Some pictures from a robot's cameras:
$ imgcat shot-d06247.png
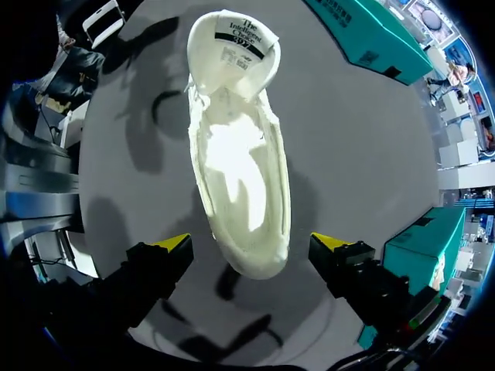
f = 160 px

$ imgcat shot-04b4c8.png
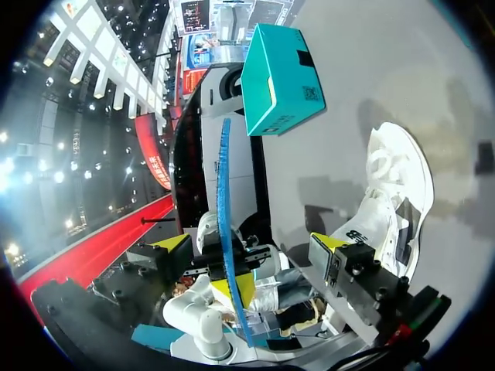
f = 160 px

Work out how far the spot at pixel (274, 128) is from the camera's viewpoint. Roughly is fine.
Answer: 56 centimeters
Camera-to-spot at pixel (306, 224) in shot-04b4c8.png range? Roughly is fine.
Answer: 55 centimeters
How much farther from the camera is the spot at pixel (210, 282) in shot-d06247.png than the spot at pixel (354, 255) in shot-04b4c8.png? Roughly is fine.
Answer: 15 centimeters
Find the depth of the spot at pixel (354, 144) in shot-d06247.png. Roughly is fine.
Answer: 24 centimeters
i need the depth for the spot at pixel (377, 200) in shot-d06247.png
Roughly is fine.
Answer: 23 centimeters
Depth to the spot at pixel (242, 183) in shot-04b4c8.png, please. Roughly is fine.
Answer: 267 centimeters
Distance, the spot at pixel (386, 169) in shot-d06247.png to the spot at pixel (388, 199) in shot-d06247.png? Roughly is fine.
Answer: 6 centimeters
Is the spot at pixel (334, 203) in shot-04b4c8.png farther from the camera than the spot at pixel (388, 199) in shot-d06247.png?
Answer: yes
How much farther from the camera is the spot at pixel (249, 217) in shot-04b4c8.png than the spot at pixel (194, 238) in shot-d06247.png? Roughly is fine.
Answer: 251 centimeters
